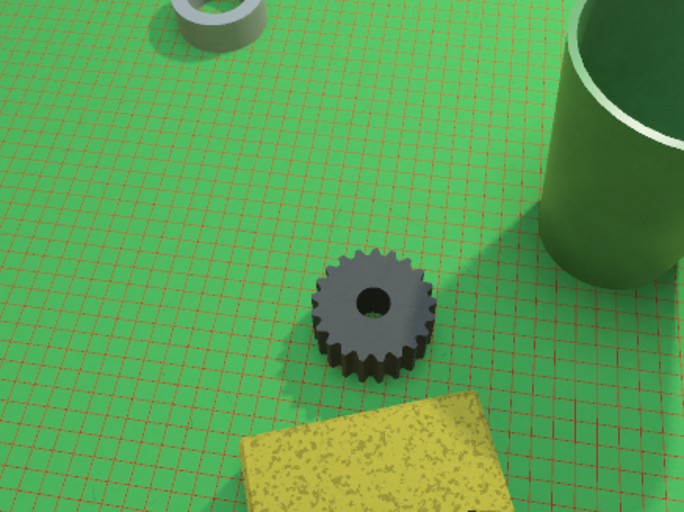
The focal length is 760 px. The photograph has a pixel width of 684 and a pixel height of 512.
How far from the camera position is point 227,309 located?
1.049 feet

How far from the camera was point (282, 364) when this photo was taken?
1.008 feet

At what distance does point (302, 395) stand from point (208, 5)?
22.5 cm

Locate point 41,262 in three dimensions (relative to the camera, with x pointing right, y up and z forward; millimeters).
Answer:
(-132, -3, 333)

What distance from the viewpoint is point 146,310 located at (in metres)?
0.320

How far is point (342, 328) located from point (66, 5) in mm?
252

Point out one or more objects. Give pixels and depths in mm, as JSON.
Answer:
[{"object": "sponge", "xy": [370, 500], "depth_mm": 254}, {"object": "gear", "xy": [373, 295], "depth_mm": 303}]

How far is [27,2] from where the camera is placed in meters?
0.413

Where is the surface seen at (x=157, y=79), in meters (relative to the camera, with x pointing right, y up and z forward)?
(-0.093, 0.089, 0.383)

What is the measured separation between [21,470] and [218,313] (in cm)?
9.6

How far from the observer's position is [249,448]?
264mm

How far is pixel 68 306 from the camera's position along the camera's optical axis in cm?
32.2

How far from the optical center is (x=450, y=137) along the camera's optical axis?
0.362m

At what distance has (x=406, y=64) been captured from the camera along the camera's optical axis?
1.261 ft
